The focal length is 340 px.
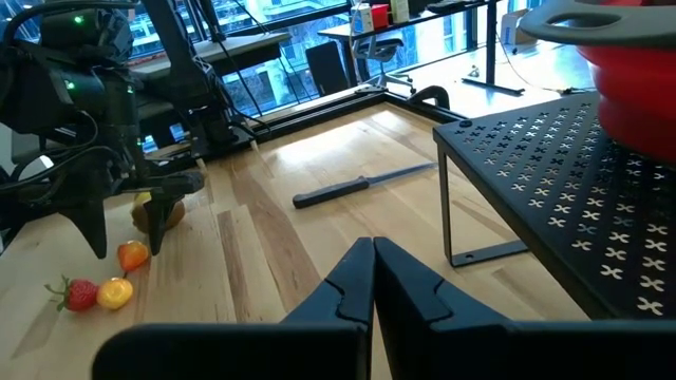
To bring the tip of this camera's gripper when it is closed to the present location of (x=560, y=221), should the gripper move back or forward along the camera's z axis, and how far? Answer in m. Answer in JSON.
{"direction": "forward", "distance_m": 0.041}

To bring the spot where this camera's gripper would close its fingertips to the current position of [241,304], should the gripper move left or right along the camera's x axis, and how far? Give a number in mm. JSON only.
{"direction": "left", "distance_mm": 112}

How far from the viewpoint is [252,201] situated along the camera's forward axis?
50.7 centimetres

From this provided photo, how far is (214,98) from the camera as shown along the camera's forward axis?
63.2 cm

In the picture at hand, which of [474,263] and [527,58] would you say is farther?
[527,58]

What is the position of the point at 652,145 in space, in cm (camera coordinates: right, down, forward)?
(14.3, -2.1, 15.8)

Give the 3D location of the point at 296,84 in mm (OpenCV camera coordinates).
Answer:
(-510, -1106, 3595)

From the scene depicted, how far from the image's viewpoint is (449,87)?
11.474ft

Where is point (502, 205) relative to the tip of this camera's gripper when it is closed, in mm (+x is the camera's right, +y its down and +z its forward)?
(71, -11, 67)

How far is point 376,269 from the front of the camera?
0.278 ft

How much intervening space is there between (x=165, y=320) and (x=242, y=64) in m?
0.866

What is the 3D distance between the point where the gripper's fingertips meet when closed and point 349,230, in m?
0.295

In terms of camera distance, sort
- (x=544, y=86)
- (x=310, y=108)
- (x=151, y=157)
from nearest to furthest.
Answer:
(x=151, y=157) < (x=310, y=108) < (x=544, y=86)

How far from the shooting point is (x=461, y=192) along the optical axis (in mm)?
424

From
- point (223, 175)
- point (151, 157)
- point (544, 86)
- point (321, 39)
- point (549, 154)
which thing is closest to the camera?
point (549, 154)

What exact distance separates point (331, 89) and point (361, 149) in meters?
2.988

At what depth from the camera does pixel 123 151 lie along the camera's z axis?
0.368 m

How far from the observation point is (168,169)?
2.171ft

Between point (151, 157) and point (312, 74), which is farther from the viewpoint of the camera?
point (312, 74)

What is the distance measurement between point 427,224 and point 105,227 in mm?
387

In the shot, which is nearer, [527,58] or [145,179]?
[145,179]

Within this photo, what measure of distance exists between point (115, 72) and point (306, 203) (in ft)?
0.874

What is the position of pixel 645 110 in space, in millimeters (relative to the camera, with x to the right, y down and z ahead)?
(133, -35, 150)

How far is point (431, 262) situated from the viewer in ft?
1.096

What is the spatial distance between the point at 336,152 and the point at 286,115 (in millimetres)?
246

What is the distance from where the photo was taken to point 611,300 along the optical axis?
0.377ft

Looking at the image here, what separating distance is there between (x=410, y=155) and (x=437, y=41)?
12.051 ft
